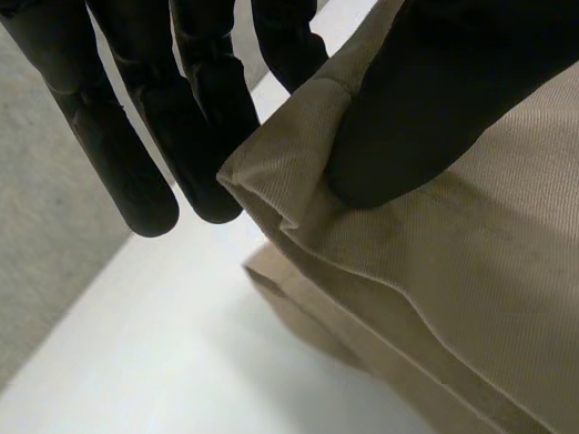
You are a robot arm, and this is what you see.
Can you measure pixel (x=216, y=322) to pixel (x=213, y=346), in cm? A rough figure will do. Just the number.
2
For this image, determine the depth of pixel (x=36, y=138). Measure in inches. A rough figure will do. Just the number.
20
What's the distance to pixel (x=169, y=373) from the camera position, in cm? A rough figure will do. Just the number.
33
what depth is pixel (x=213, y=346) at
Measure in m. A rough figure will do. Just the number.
0.32
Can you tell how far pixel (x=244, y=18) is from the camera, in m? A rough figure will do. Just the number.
0.63
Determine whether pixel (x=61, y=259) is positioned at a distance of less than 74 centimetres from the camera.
Yes
